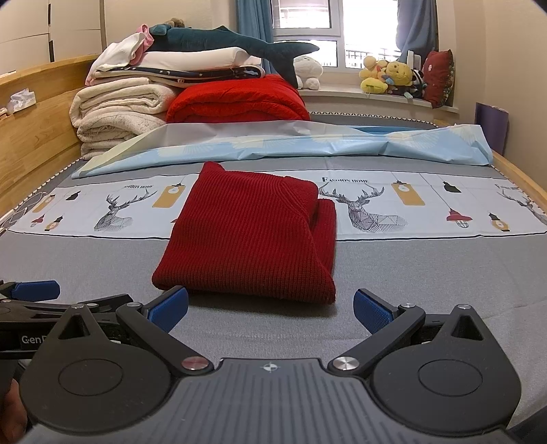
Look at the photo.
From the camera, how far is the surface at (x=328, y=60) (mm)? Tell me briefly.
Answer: The surface at (x=328, y=60) sits 1864 mm from the camera.
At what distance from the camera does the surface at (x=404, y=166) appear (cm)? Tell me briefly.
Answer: The distance between the lens and the surface at (x=404, y=166) is 71.1 cm.
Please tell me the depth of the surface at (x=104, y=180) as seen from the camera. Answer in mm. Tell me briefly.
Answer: Seen from the camera, the surface at (x=104, y=180) lies at a depth of 793 mm.
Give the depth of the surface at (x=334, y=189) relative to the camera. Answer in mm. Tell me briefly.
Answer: The distance between the lens and the surface at (x=334, y=189) is 610 mm.
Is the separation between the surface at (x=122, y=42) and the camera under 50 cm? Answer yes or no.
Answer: No.
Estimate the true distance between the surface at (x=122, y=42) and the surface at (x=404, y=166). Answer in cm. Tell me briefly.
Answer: From the surface at (x=122, y=42) to the surface at (x=404, y=166) it is 135.6 cm.
